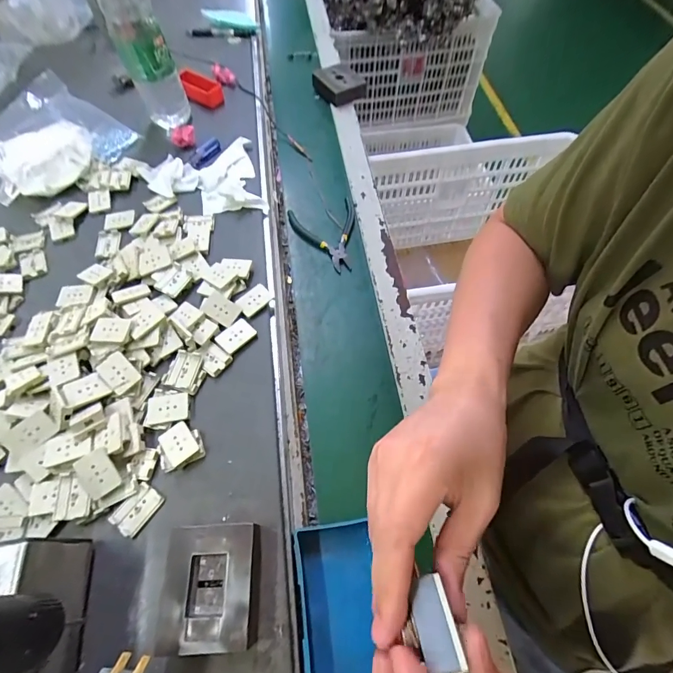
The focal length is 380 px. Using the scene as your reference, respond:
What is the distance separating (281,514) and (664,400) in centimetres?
29.1

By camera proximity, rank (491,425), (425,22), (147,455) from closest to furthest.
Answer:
(491,425) → (147,455) → (425,22)

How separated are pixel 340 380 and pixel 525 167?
0.782 m

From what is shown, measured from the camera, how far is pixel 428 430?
215 mm

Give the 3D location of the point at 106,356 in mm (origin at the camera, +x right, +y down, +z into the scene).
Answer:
(-228, 20, 380)

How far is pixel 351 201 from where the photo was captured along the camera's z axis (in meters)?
0.546

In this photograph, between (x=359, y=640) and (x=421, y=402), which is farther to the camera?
(x=421, y=402)

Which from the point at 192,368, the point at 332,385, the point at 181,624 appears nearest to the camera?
the point at 181,624

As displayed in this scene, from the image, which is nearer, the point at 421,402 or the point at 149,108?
the point at 421,402

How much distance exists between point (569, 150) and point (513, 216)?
0.060 m

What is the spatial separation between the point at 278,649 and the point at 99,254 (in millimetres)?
449

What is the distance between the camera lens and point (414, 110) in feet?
4.265

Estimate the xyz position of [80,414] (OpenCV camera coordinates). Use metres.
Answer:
(-0.236, 0.072, 0.353)

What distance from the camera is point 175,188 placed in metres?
0.510

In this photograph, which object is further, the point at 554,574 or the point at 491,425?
the point at 554,574

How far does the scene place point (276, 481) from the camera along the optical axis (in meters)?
0.350

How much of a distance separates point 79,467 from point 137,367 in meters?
0.099

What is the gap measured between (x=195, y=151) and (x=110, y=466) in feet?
1.420

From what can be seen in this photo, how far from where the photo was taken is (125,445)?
1.124 feet

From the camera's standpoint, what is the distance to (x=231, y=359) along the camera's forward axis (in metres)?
0.394

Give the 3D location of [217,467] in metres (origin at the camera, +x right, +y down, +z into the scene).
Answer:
(-0.108, 0.119, 0.349)

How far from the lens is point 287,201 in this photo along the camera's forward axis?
1.780ft

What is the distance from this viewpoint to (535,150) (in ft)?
2.842
